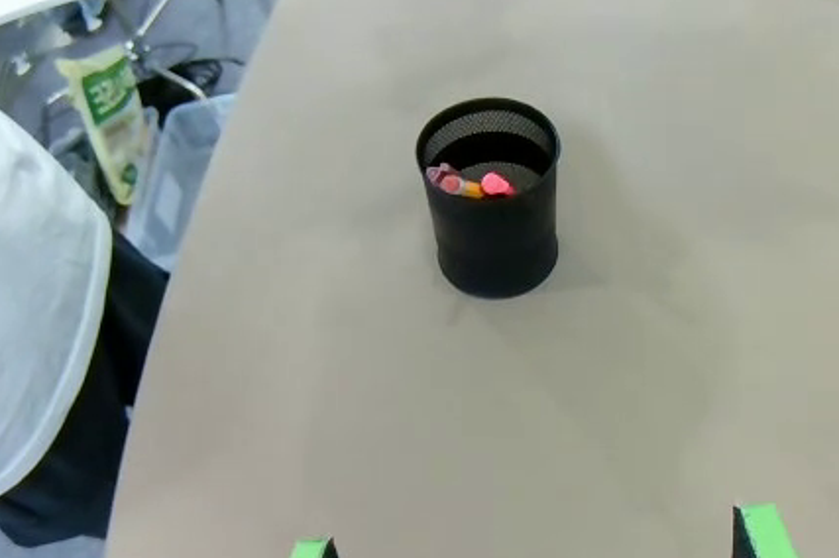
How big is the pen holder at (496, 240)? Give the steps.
Actual size ≈ 12.5 cm
Opposite edges: (488, 99), (488, 297)
Size in pixels = 297 − 99 = 198 px
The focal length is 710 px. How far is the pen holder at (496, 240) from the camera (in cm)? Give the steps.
Distance = focal length × actual size ÷ size in pixels = 710 × 12.5 ÷ 198 = 44.8 cm
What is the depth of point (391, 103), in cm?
55.6
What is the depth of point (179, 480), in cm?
40.8
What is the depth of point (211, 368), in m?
0.446
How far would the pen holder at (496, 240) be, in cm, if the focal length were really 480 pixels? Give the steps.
Distance = focal length × actual size ÷ size in pixels = 480 × 12.5 ÷ 198 = 30.3 cm
